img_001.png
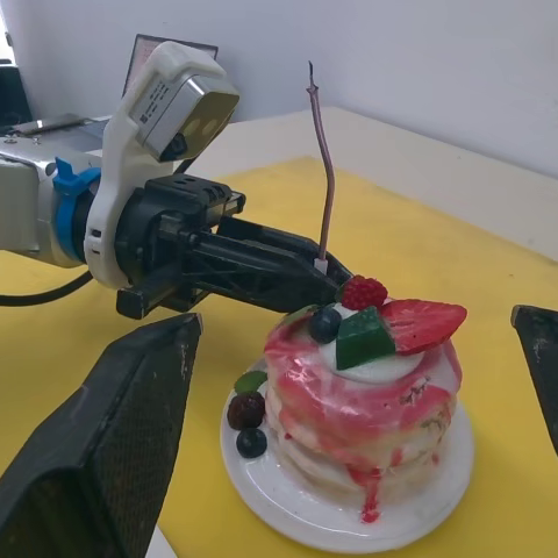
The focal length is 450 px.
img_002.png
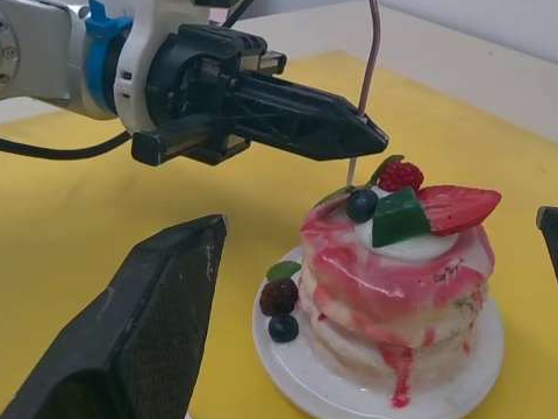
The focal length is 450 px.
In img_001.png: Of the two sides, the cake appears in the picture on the right.
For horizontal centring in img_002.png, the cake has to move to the left.
